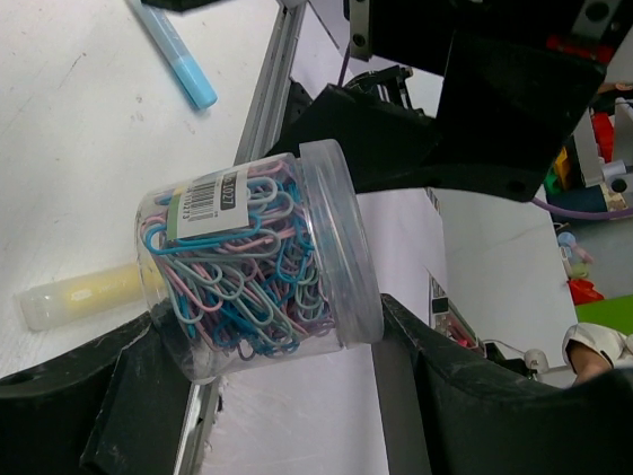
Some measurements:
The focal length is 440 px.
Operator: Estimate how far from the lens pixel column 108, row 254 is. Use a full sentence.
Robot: Seen from the camera, pixel column 108, row 254 lies at a depth of 11.3 inches.
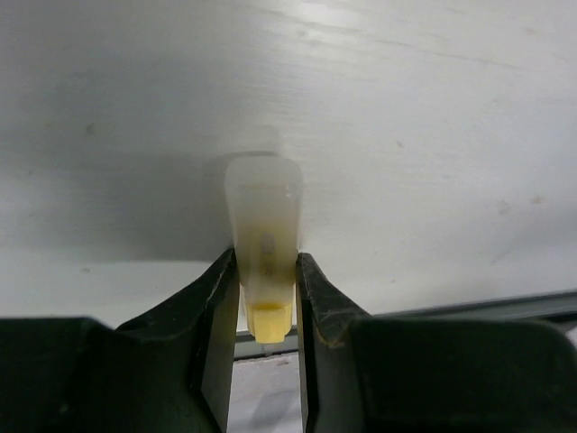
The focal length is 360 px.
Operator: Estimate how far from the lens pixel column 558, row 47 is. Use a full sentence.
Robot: Seen from the camera, pixel column 558, row 47 lies at a depth of 4.2 inches.
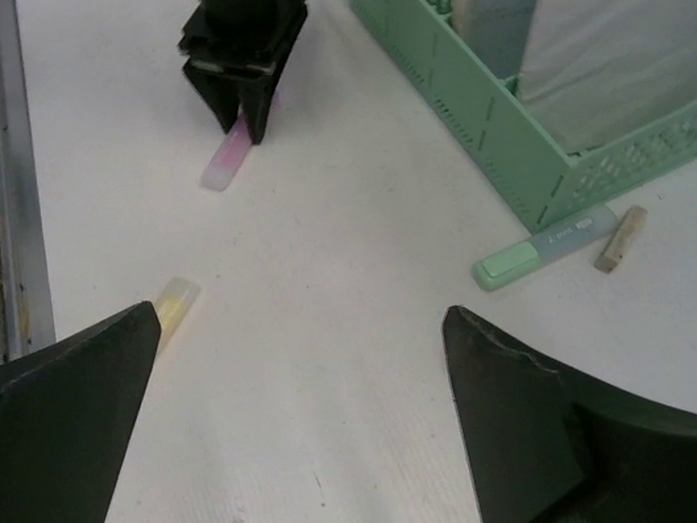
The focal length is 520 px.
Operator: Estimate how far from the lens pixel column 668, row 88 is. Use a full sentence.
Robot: Seen from the camera, pixel column 668, row 88 lies at a depth of 15.9 inches.
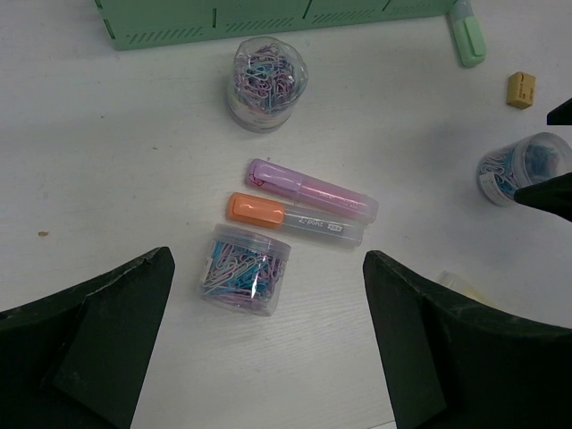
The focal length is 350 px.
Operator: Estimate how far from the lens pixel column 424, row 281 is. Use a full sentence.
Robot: Seen from the camera, pixel column 424, row 281 lies at a depth of 4.1 inches.
